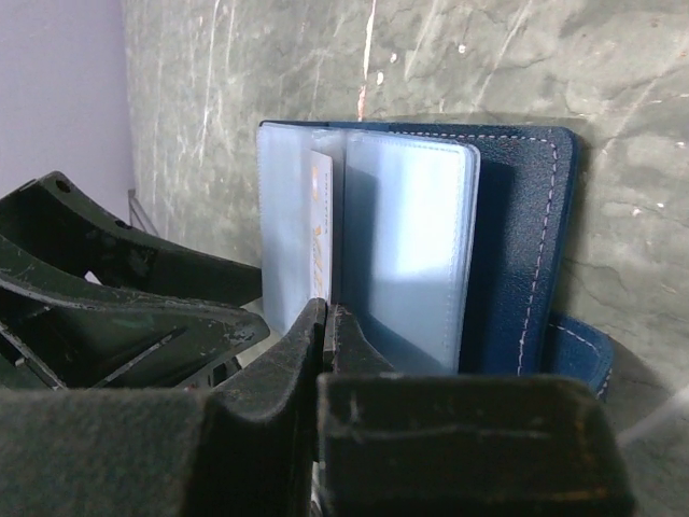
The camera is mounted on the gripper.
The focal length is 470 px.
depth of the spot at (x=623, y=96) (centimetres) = 9
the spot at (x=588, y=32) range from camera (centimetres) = 9
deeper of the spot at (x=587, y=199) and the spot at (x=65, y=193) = spot at (x=65, y=193)
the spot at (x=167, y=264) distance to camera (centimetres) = 23
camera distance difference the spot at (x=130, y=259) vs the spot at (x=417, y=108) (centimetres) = 9
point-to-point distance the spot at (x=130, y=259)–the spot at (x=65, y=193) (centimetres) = 4
